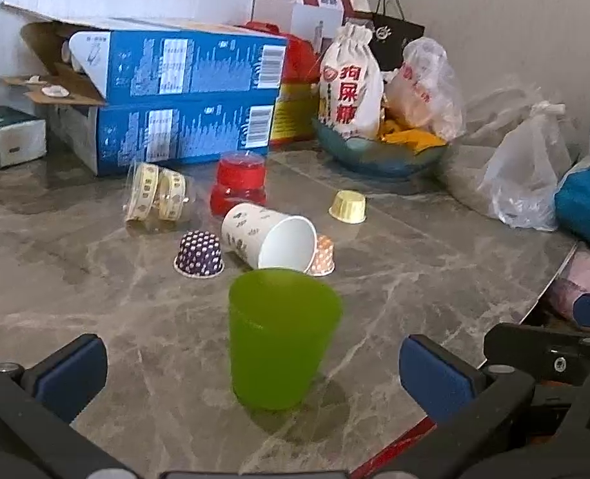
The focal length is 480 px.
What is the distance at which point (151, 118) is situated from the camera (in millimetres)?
635

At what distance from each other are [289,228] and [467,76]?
0.86 metres

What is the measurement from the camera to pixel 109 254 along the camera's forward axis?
0.47 m

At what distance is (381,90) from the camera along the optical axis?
769 millimetres

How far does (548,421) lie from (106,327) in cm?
35.7

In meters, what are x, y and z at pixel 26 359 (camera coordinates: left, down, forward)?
(0.200, 0.092, 0.316)

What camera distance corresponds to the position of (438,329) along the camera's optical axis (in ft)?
1.47

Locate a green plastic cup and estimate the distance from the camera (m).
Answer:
(281, 340), 0.288 m

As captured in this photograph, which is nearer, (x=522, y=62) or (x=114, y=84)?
(x=114, y=84)

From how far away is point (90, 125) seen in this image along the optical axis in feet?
1.97

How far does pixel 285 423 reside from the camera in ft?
1.04

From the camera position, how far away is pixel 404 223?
656mm

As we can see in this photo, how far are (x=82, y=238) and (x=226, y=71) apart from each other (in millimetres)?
345

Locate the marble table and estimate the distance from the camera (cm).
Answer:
[27, 262], 42.2 cm

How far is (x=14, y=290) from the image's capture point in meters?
0.38

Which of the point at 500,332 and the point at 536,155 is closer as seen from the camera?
the point at 500,332

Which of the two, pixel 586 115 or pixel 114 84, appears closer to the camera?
pixel 114 84

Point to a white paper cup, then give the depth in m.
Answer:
(271, 237), 0.438 m

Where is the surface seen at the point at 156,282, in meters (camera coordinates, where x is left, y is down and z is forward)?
(0.130, 0.041, 0.440)

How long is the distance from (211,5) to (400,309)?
753mm
